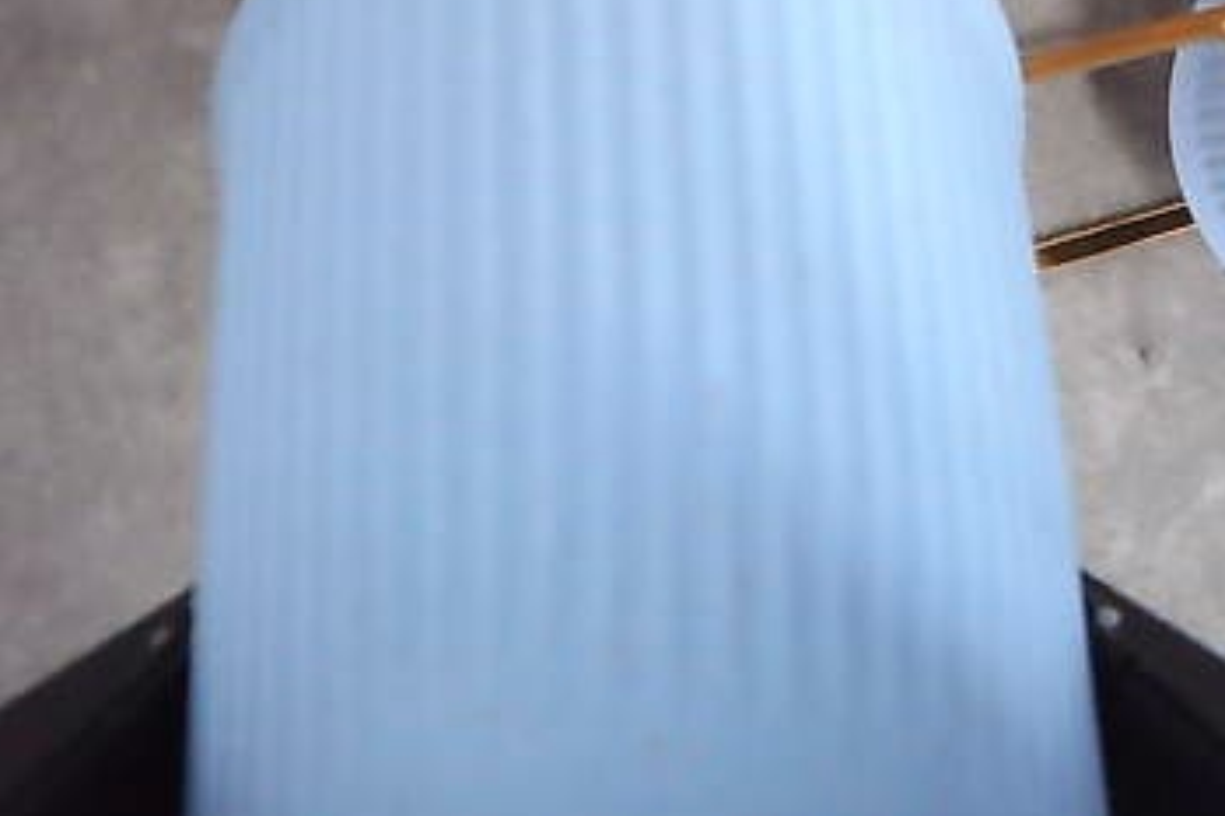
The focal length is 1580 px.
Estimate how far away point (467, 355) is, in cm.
9.3
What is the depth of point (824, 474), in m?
0.09
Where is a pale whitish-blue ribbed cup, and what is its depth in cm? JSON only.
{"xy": [649, 789], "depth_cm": 8.4}
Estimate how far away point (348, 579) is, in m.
0.09
